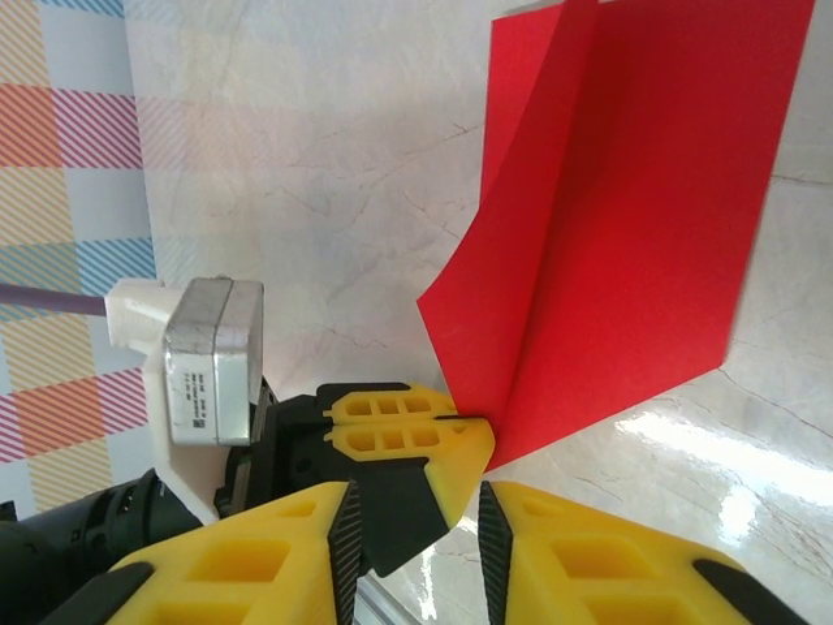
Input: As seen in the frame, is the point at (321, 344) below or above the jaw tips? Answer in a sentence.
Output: In the frame, the point at (321, 344) is above the jaw tips.
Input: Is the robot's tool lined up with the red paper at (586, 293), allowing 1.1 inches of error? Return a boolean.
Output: False
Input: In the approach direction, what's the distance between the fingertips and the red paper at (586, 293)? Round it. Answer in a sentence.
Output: In the gripper's forward direction, the gap from the tips to the red paper at (586, 293) measures 9 centimetres.
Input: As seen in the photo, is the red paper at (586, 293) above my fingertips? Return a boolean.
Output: True.
